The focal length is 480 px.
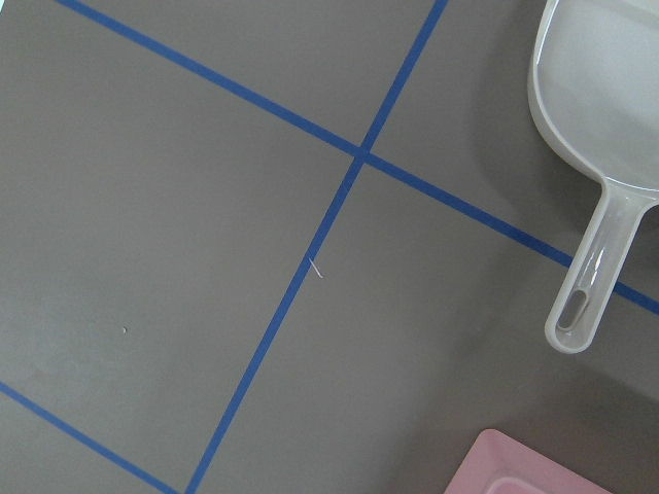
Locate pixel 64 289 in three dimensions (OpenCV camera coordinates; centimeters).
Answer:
(-27.9, 4.2, 50.2)

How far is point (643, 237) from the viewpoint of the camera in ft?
1.347

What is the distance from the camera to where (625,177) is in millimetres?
407

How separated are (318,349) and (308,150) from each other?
0.625ft

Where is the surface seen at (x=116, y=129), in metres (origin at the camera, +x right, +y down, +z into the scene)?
(-0.211, -0.120, 0.475)

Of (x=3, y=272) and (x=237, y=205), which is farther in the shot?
(x=3, y=272)

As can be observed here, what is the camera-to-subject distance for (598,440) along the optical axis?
432 mm

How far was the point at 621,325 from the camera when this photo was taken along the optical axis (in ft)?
1.378

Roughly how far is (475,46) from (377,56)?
0.085m

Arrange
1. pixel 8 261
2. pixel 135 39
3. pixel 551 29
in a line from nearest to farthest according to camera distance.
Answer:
pixel 551 29 → pixel 135 39 → pixel 8 261

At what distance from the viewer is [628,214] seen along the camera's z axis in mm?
357

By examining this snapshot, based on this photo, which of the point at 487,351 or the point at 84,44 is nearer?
the point at 487,351

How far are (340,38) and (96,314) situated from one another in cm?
36.8

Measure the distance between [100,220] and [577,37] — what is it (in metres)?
0.474

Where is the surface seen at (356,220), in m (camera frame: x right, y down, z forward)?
(0.025, -0.027, 0.447)

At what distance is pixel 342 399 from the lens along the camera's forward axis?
0.466 m

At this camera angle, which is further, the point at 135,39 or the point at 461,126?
the point at 135,39

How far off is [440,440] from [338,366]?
0.390 feet

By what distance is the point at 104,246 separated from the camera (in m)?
0.490

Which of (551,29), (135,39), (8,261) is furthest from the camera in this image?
(8,261)

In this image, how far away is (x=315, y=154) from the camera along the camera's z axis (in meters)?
0.447

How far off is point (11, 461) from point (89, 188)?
0.324 meters

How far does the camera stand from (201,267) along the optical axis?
1.560ft
